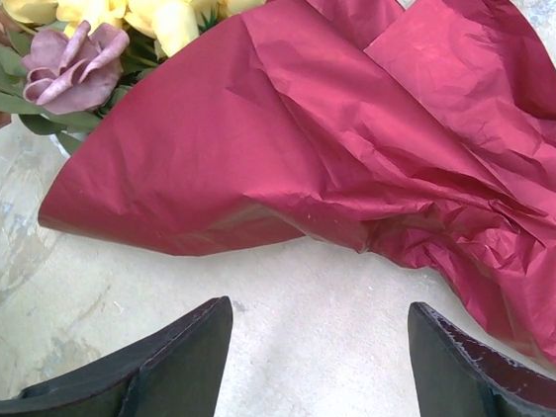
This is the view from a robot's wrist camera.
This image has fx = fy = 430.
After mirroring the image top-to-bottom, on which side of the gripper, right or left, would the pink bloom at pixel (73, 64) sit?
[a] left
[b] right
[a]
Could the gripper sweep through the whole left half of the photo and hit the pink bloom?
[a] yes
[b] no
[a]
